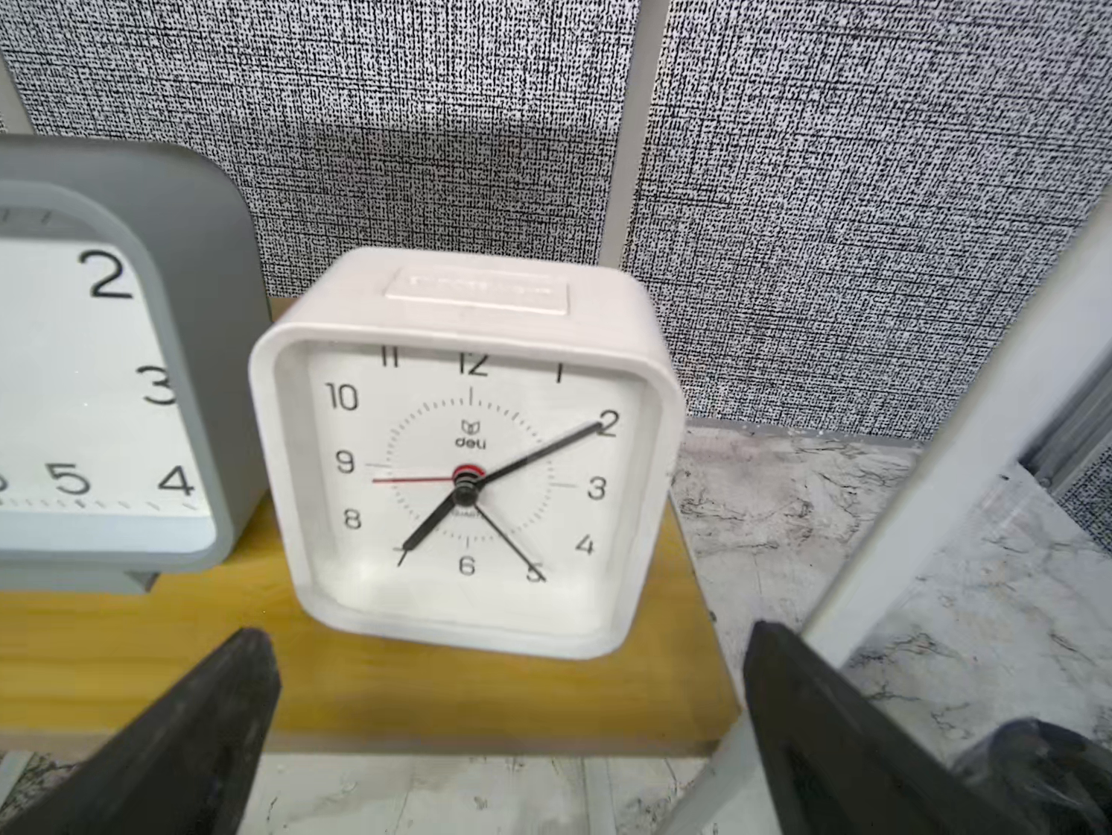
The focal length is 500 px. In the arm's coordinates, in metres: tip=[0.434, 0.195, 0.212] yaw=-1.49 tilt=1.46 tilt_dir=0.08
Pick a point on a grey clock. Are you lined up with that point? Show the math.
Grey clock: pixel (44, 314)
Spot straight below the gripper: (507, 758)
Gap right in the image ≈ -0.108 m
Gap up in the image ≈ 0.048 m
Image right, in the arm's axes = (cos(yaw), sin(yaw)) = (cos(-1.49), sin(-1.49)) = (0.081, -0.997)
Image up, in the arm's axes = (-sin(yaw), cos(yaw)) = (0.997, 0.081)
Move = gap right × image right + gap up × image up = -0.108 × (0.081, -0.997) + 0.048 × (0.997, 0.081) = (0.039, 0.112) m
New position = tip + move = (0.434, 0.195) + (0.039, 0.112) = (0.473, 0.307) m
Length of the move = √(0.039² + 0.112²) = 0.119 m
Lined up (within 0.02 m)? 0.119 ≥ 0.02, so no
